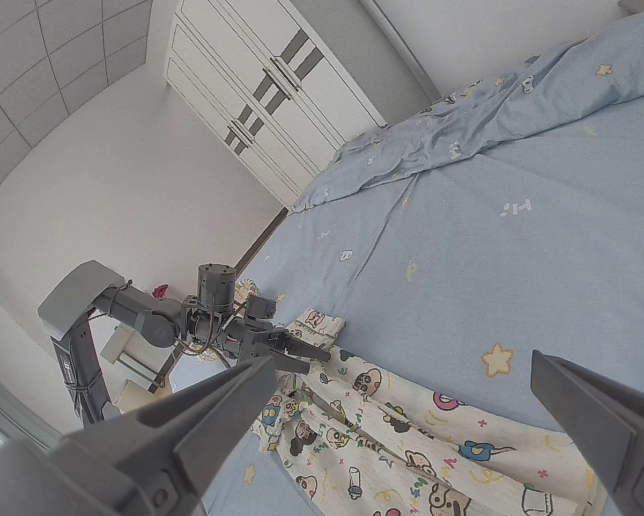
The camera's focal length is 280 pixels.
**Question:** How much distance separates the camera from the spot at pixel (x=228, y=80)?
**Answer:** about 169.2cm

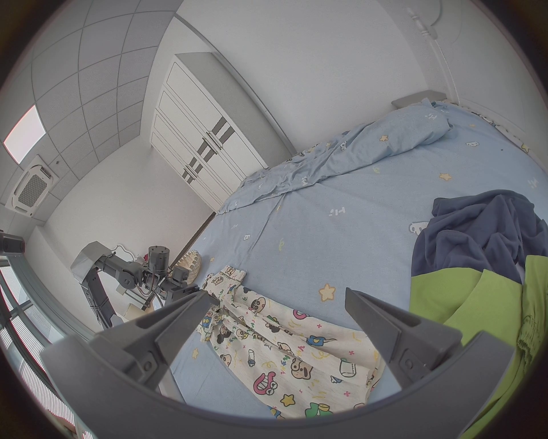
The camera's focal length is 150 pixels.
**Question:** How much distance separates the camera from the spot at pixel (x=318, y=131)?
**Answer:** about 138.4cm

